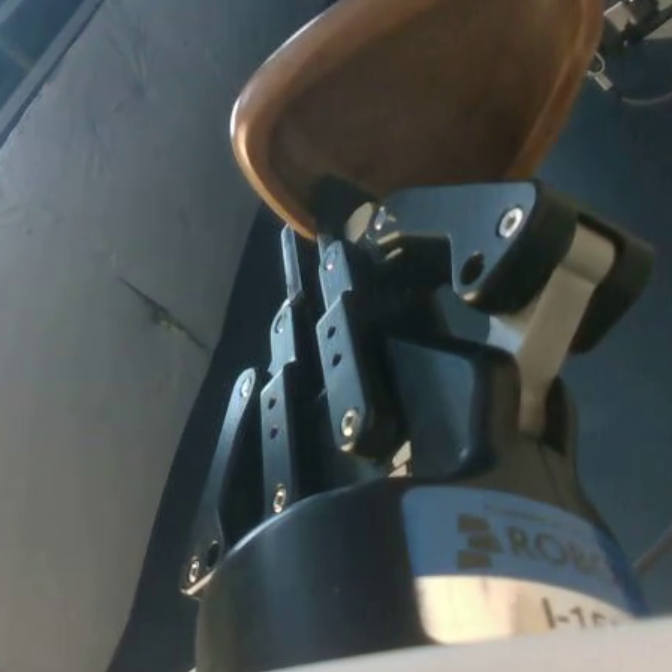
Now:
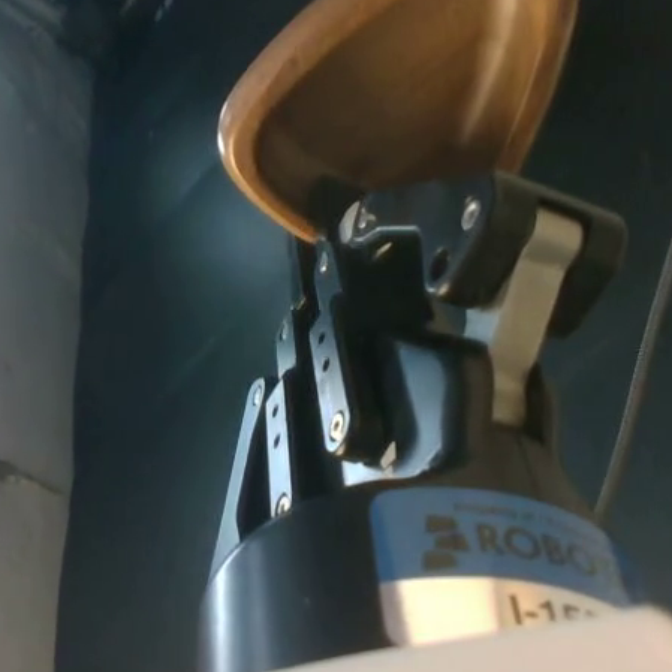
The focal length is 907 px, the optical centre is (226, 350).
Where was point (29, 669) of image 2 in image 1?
[138, 494]
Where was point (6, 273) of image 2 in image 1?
[207, 128]
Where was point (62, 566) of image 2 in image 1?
[189, 414]
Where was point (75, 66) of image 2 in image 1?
out of view
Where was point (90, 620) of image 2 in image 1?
[201, 468]
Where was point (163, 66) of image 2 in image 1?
out of view
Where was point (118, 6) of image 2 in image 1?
out of view
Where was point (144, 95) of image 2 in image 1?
out of view
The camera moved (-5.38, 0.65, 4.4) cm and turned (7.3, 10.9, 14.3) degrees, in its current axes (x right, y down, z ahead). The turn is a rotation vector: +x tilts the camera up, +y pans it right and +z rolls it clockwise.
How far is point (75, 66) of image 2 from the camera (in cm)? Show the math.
Match in image 1: out of view, so can't triangulate
Estimated depth: about 455.1 cm
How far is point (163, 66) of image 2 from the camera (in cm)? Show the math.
Match in image 1: out of view, so can't triangulate
Estimated depth: about 379.7 cm
